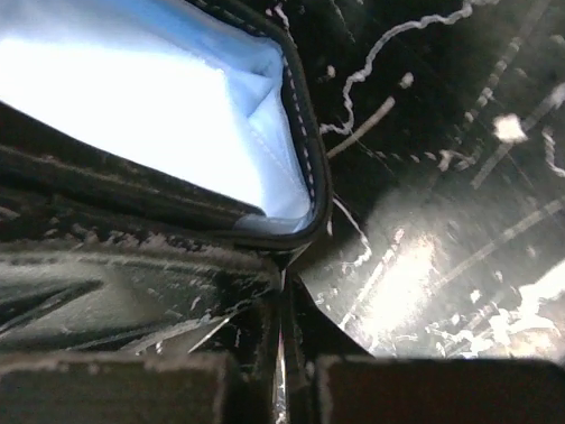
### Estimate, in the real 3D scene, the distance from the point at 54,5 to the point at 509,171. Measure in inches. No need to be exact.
Approx. 5 inches.

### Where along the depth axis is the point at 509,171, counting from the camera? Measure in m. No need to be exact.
Approx. 0.11 meters.

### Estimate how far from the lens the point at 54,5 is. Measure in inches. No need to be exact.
Approx. 4 inches.

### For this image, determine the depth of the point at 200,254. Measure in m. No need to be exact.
Approx. 0.08 meters.

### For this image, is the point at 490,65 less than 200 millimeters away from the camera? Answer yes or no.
Yes.

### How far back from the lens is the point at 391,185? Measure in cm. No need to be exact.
Approx. 13 centimeters.

